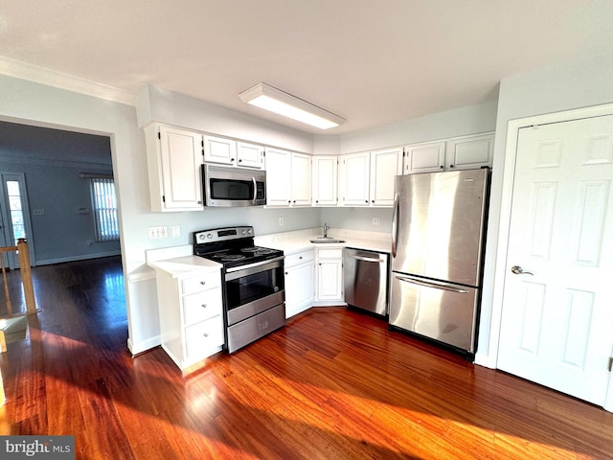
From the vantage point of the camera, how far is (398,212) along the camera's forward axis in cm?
277

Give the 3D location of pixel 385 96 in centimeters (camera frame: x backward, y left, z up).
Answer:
(-242, -76, 129)

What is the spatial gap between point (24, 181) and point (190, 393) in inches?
278

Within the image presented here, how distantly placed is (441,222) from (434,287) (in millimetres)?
672

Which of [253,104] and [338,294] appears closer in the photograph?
[253,104]

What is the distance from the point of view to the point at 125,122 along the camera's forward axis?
2342 millimetres

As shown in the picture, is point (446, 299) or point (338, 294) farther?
point (338, 294)

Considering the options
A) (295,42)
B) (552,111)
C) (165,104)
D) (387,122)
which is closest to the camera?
(295,42)

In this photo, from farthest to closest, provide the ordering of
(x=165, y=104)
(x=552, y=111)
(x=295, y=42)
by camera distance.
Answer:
1. (x=165, y=104)
2. (x=552, y=111)
3. (x=295, y=42)

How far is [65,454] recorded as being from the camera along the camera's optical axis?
150cm

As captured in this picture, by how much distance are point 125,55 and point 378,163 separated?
277 cm

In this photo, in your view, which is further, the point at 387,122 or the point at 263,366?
the point at 387,122

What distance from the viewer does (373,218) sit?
378 centimetres

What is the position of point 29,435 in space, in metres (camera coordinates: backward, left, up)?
(-1.62, 1.78, -1.32)

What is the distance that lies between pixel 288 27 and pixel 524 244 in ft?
7.82

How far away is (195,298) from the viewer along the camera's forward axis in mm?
2240

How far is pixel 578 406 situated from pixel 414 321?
4.12 ft

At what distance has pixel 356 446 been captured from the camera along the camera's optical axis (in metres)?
1.57

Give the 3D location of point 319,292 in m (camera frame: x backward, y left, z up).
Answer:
(-3.55, -0.18, -0.89)

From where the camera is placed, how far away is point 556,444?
158 cm

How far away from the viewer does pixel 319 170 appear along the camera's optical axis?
3.76 m

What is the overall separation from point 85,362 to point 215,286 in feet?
4.68

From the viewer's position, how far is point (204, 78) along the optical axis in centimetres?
205
